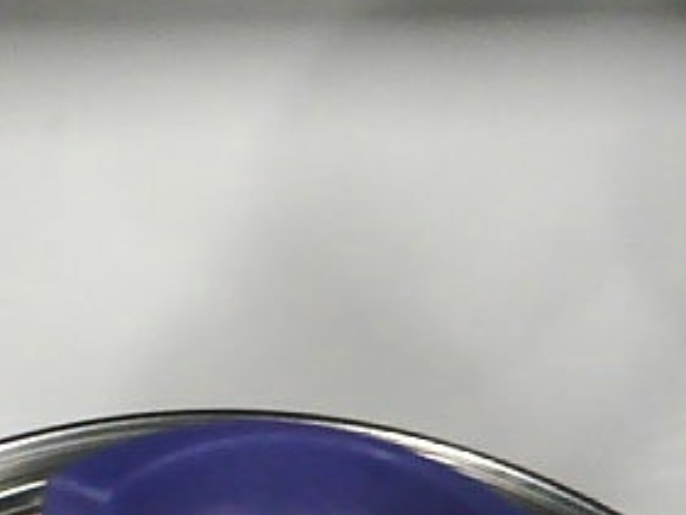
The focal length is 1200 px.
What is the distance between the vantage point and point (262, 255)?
0.429m

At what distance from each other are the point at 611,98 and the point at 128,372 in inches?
7.93

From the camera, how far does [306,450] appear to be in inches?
4.61

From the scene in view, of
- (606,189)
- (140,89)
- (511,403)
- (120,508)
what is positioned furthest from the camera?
(511,403)

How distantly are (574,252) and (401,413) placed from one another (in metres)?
0.092

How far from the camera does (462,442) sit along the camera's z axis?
49.6 cm

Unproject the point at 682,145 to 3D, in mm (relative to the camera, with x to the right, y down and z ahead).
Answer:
(127, -42, 464)

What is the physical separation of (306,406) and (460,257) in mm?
83

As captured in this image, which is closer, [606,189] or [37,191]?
[37,191]

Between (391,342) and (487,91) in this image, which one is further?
(391,342)

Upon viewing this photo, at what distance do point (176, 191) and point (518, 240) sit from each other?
5.29 inches

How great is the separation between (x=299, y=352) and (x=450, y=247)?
0.227 feet

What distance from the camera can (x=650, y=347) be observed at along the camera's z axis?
0.503 meters

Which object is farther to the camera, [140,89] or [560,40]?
[560,40]

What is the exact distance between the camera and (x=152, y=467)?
0.111 metres

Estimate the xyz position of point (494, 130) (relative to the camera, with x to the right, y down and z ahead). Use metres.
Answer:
(0.054, -0.045, 0.436)

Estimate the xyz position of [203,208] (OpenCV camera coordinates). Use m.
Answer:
(-0.048, -0.017, 0.414)

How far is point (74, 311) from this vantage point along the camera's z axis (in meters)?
0.416

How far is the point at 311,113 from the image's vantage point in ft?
1.351

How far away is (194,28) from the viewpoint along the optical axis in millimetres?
386

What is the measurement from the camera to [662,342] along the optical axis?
1.653ft

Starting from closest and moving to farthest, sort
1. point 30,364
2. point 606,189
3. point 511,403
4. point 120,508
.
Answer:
point 120,508 → point 30,364 → point 606,189 → point 511,403

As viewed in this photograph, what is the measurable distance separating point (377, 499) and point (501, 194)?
34.0cm
